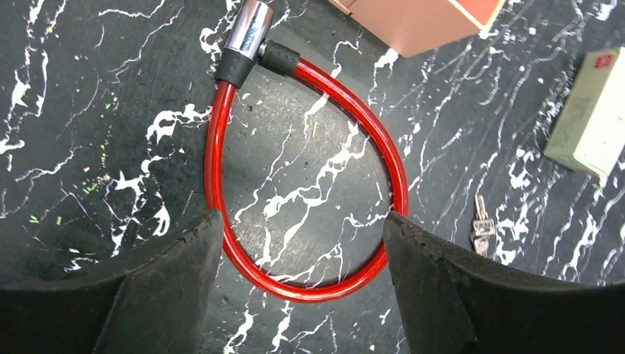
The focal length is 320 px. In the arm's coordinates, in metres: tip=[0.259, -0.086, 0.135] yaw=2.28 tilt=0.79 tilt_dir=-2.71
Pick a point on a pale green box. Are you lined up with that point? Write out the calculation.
Pale green box: pixel (587, 140)
Spot straight below the gripper: (265, 184)
Error right in the image: about 0.300 m
Error up in the image: about 0.036 m
Image right, in the arm's axes = (cos(yaw), sin(yaw)) = (cos(2.28), sin(2.28)) = (-0.651, 0.759)
Image up, in the arm's axes = (-sin(yaw), cos(yaw)) = (-0.759, -0.651)
Move = error right * image right + error up * image up = 0.300 * (-0.651, 0.759) + 0.036 * (-0.759, -0.651) = (-0.223, 0.204) m
Target = tip + move = (0.259, -0.086) + (-0.223, 0.204) = (0.036, 0.118) m
Distance to move = sqrt((-0.223)^2 + 0.204^2) = 0.302 m
Lined up (within 0.02 m)? 0.302 >= 0.02, so no
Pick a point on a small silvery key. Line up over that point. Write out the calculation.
Small silvery key: pixel (483, 223)
Spot straight below the gripper: (265, 184)
Error right in the image: about 0.218 m
Error up in the image: about -0.046 m
Image right, in the arm's axes = (cos(yaw), sin(yaw)) = (cos(2.28), sin(2.28)) = (-0.651, 0.759)
Image up, in the arm's axes = (-sin(yaw), cos(yaw)) = (-0.759, -0.651)
Move = error right * image right + error up * image up = 0.218 * (-0.651, 0.759) + (-0.046) * (-0.759, -0.651) = (-0.107, 0.195) m
Target = tip + move = (0.259, -0.086) + (-0.107, 0.195) = (0.152, 0.109) m
Distance to move = sqrt((-0.107)^2 + 0.195^2) = 0.222 m
Lined up to begin with (within 0.02 m)? 0.222 >= 0.02, so no
